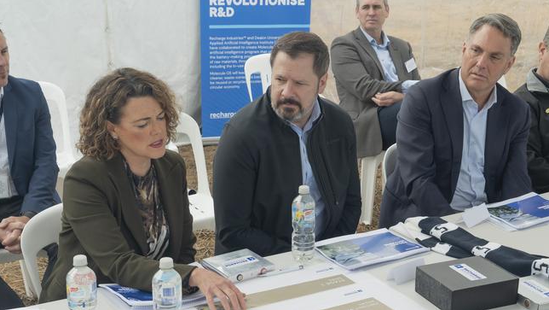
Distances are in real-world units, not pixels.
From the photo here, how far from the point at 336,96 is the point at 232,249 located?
15.7 feet

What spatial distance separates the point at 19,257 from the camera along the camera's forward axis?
2.93 meters

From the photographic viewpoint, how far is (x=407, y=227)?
241 cm

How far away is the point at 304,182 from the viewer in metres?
2.62

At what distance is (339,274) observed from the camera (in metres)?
2.04

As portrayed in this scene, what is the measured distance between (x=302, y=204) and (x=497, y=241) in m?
0.73

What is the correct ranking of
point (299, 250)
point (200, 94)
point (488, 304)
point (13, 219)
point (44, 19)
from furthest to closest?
point (200, 94) → point (44, 19) → point (13, 219) → point (299, 250) → point (488, 304)

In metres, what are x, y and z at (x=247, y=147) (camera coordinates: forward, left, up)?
(2.50, 0.11, 0.03)

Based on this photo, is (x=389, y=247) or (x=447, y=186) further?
(x=447, y=186)

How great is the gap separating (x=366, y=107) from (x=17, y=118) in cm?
239

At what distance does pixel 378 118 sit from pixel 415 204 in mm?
1521

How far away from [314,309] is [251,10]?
4710mm

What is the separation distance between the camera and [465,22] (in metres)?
7.02

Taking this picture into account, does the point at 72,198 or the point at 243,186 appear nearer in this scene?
the point at 72,198

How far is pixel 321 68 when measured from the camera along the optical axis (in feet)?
8.59

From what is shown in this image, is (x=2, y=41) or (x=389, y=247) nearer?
(x=389, y=247)

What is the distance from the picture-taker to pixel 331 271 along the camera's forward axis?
2068 millimetres

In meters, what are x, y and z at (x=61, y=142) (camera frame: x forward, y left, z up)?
(5.44, 1.81, 0.11)

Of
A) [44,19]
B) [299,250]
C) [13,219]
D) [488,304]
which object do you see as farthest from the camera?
[44,19]

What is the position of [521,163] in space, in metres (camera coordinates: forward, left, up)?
(3.00, -1.16, -0.04)

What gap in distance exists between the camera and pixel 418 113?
2948 mm

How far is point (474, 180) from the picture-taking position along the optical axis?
2968 millimetres

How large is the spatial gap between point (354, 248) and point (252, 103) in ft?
2.50
